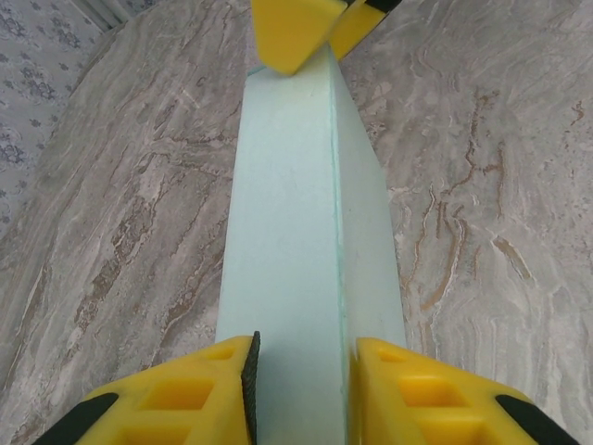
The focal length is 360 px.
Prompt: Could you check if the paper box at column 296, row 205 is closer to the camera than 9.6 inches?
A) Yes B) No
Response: A) Yes

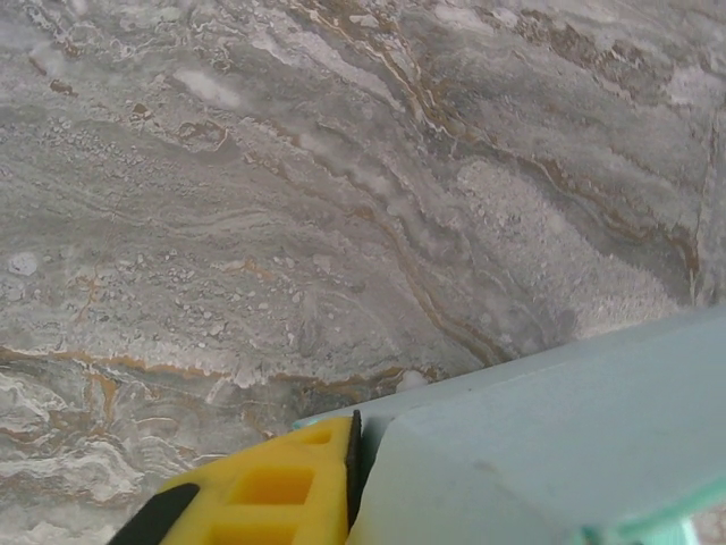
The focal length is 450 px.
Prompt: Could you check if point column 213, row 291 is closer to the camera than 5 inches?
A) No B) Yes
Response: A) No

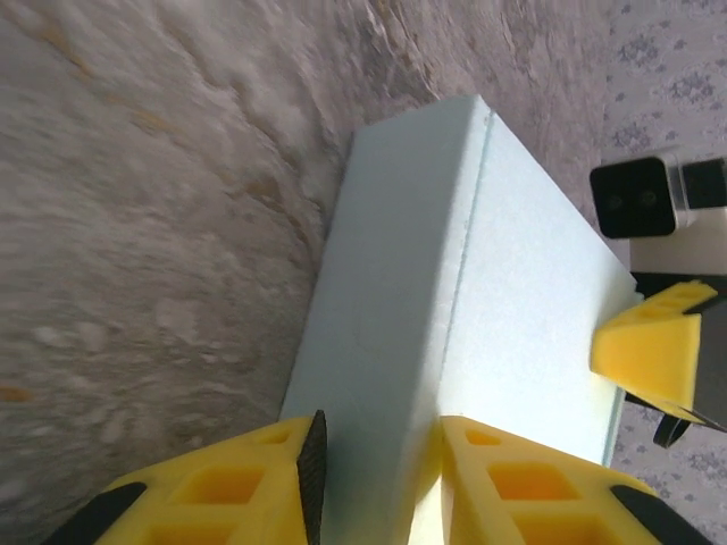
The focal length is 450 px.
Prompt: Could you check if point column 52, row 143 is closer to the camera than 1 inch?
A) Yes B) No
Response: B) No

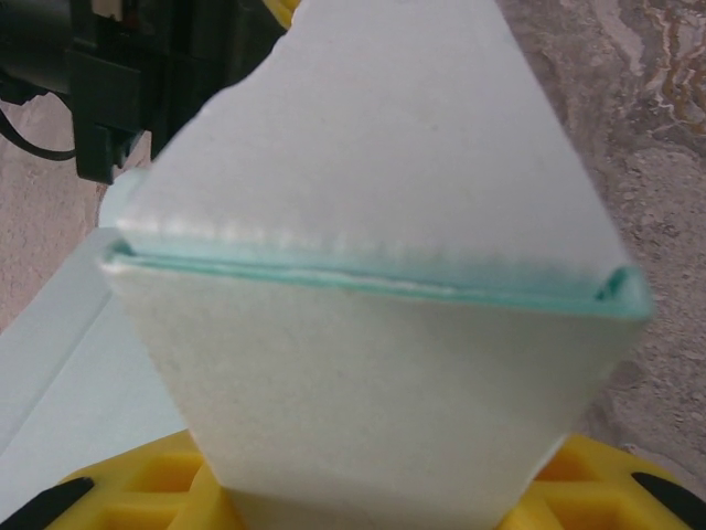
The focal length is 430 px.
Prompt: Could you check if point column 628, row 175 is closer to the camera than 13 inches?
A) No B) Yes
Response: B) Yes

